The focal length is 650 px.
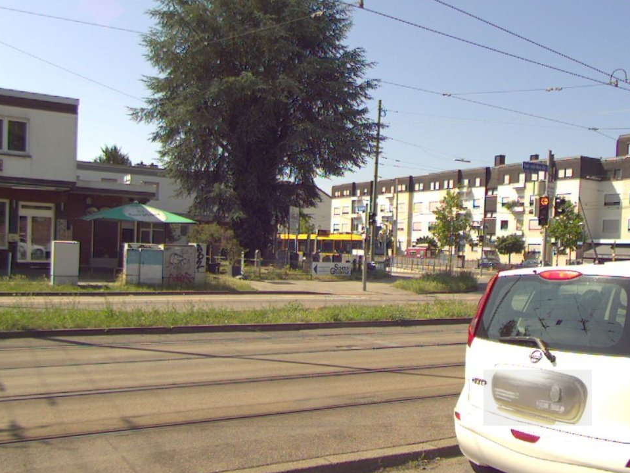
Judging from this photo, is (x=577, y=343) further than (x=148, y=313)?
No

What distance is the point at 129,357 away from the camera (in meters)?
8.28

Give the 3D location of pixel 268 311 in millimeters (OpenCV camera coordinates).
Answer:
(-934, 1433, 12759)

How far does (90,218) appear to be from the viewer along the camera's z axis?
98.7 feet

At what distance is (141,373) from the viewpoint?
7266mm

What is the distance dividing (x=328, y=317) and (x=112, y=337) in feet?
14.4

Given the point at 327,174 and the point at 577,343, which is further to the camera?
the point at 327,174

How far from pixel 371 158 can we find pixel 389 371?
126 feet

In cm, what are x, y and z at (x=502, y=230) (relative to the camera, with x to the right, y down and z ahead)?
(2229, -63, 7756)

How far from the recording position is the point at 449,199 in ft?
253

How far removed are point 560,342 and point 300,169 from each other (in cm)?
3275

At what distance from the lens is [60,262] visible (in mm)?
21106

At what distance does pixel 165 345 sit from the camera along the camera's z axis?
30.6ft

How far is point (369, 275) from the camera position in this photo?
32.1 m

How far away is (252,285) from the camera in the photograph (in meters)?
23.4

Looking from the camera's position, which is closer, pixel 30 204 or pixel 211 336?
pixel 211 336

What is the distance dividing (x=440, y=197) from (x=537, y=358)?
76.2 meters

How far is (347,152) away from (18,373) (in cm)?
3352

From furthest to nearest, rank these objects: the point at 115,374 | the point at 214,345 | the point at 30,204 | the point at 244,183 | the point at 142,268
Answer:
the point at 244,183 → the point at 30,204 → the point at 142,268 → the point at 214,345 → the point at 115,374

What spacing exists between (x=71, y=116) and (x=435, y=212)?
56.0 m

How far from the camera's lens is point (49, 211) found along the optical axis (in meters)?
28.4

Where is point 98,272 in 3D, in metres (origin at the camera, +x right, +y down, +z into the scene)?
(-8.58, 1.35, 25.32)

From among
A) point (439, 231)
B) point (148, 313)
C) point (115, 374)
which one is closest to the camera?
point (115, 374)
